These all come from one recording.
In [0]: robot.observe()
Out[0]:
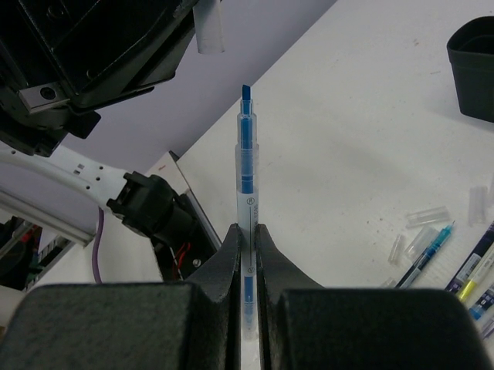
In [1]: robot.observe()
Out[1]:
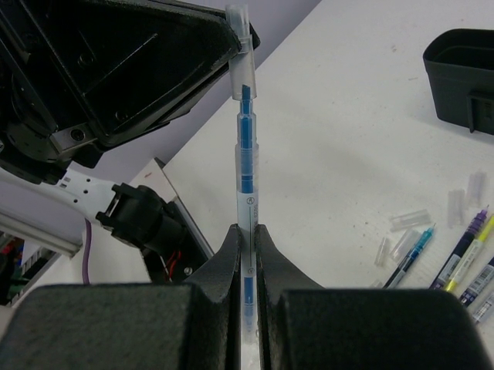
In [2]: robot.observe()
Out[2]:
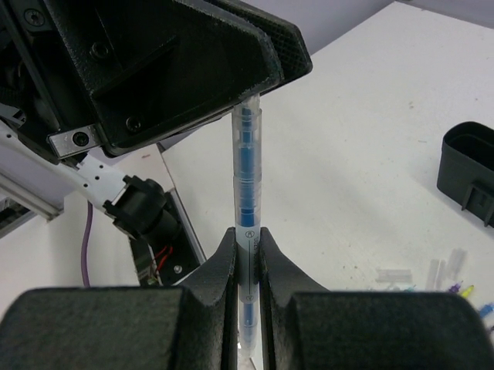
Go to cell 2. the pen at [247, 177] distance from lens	10.4 centimetres
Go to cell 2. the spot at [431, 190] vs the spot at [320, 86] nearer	The spot at [431, 190]
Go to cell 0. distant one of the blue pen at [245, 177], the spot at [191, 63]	The spot at [191, 63]
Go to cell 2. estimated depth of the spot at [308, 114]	63.0 centimetres
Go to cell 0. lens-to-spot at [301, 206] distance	44.5 centimetres
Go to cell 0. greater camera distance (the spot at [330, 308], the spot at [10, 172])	The spot at [10, 172]
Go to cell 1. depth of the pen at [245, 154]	12.4 centimetres
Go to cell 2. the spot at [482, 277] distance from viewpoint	36.2 centimetres
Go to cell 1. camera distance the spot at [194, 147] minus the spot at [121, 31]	58.2 centimetres
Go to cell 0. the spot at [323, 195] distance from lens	43.3 centimetres
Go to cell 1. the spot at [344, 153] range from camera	45.5 centimetres
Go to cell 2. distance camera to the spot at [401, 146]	50.8 centimetres
